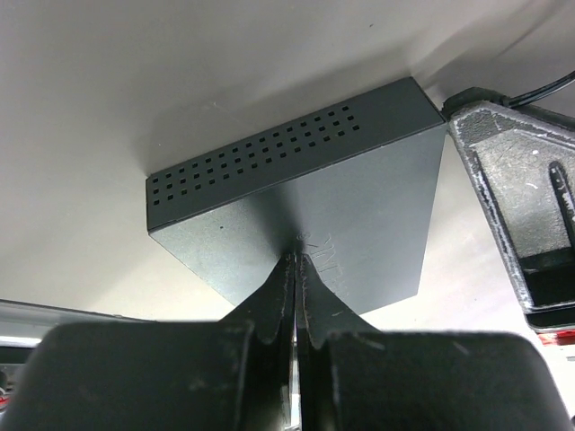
I'd like the distance from the camera to the spot at x=453, y=103. (Unit: mm) Return JSON.
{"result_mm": 118}
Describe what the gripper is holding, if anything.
The gripper doesn't appear to be holding anything.
Find the depth of the spot at x=359, y=206. (Unit: mm) Return JSON.
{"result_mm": 129}
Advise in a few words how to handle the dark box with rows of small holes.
Grip it gently by opposite sides.
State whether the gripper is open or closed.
The gripper looks closed, with its fingertips together.
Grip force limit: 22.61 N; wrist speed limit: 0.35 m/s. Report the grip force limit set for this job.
The grip force limit is 22.61 N.
the depth at the spot at x=458, y=134 (mm)? Return JSON.
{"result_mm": 114}
